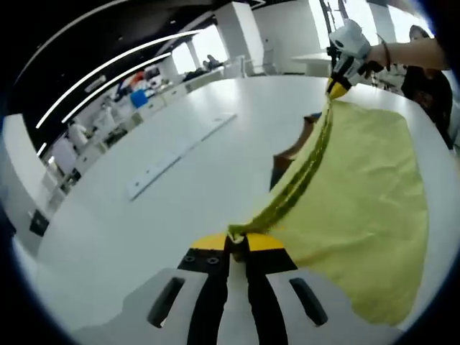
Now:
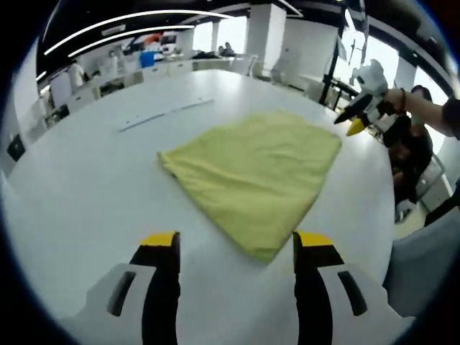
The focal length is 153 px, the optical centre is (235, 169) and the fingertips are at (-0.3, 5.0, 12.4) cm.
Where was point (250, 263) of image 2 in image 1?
out of view
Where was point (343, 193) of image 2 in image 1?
[439, 190]
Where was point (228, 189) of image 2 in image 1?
[358, 258]
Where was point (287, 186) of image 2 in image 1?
[404, 217]
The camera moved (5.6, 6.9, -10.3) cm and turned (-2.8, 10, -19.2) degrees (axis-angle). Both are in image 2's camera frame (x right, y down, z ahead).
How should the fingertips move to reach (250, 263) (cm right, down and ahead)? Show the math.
Same point in image 1: out of view, so can't triangulate
Depth by eye ≈ 13.0 cm
Right of the camera ≈ 1.5 cm
Down from the camera ≈ 9.2 cm
Offset = (right, down, depth) − fingertips = (1.5, 9.2, 13.0) − (-0.3, 5.0, 12.4) = (1.8, 4.2, 0.6) cm
Between the fingers? no
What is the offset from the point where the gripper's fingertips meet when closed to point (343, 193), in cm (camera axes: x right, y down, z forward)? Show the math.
Same point in image 1: (439, 190)
Lens distortion: too large to triangulate
Depth by eye ≈ 20.4 cm
Right of the camera ≈ 17.7 cm
Down from the camera ≈ 3.9 cm
Offset = (right, down, depth) − fingertips = (17.7, 3.9, 20.4) − (-0.3, 5.0, 12.4) = (18.0, -1.1, 8.0) cm
Between the fingers? no
